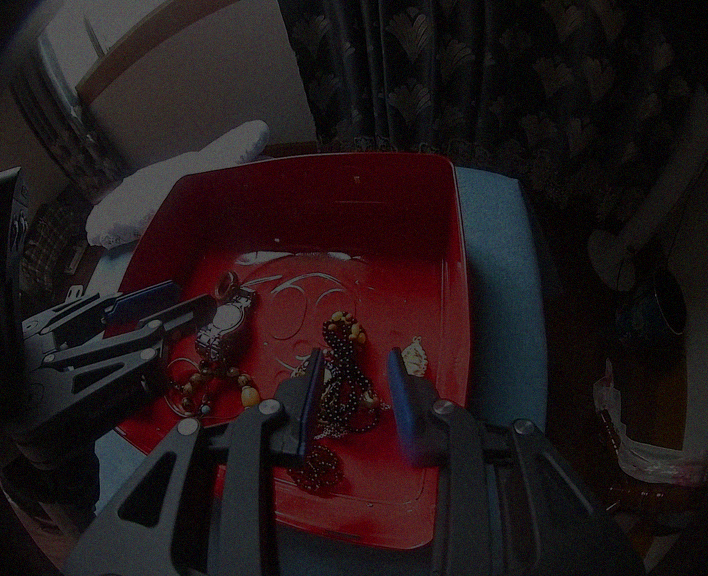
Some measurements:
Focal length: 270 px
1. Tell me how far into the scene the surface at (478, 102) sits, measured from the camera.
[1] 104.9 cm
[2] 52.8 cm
[2] 52.8 cm
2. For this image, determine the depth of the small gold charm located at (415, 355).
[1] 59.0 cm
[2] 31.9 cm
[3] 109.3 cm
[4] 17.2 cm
[4] 17.2 cm
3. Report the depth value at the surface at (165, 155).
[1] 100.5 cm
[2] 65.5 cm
[1] 100.5 cm
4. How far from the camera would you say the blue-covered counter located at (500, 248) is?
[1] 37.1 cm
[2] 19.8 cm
[2] 19.8 cm
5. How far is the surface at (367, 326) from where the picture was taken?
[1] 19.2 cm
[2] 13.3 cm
[1] 19.2 cm
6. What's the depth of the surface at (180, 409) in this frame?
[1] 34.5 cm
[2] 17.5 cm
[2] 17.5 cm
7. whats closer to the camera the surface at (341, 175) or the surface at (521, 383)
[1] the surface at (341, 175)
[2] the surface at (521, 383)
[2] the surface at (521, 383)
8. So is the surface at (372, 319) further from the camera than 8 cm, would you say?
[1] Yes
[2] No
[1] Yes
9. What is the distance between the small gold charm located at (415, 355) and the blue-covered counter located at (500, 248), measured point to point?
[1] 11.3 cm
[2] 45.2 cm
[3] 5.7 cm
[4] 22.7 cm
[1] 11.3 cm
